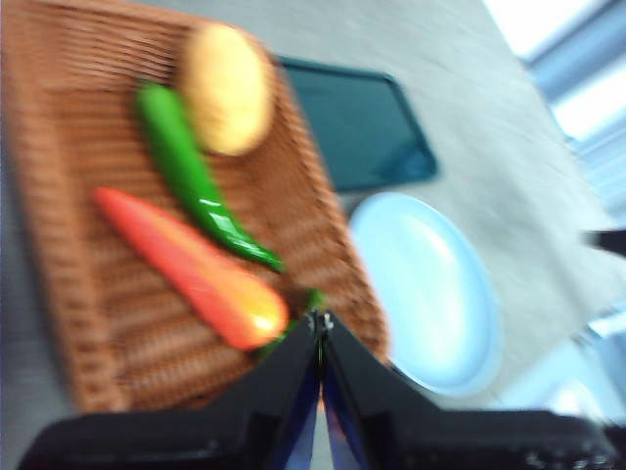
Question: How far is point (155, 379) from me, looking through this camera?
Answer: around 25.9 centimetres

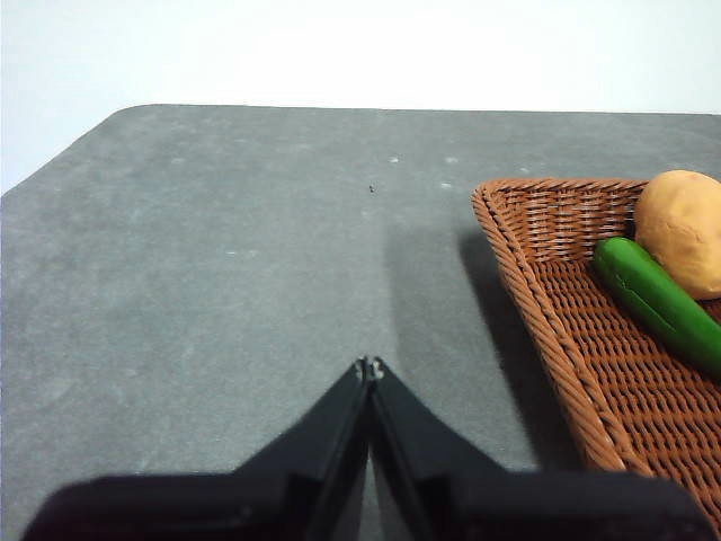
Question: How far is the smooth green vegetable located at (658, 302) from me, looking through this camera?
Answer: around 30.0 centimetres

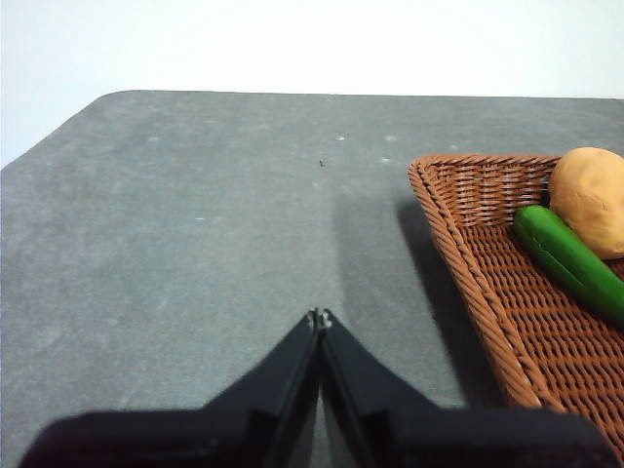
Question: How far is point (460, 218) from me, looking through this camera?
Answer: around 38.5 centimetres

